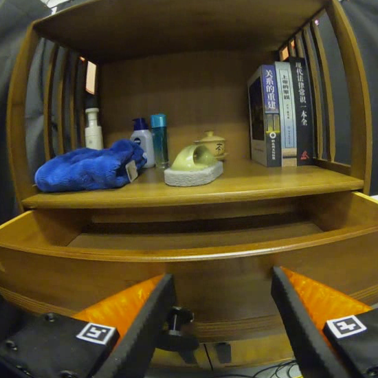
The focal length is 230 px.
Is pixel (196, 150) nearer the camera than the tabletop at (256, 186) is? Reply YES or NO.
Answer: NO.
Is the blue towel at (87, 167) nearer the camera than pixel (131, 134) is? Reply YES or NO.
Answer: YES.
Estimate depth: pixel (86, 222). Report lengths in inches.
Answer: 19.8 inches.
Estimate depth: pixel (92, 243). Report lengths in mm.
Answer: 419 millimetres.
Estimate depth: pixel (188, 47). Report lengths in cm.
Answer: 51.0 centimetres.
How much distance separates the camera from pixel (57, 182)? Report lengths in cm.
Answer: 33.2 centimetres.
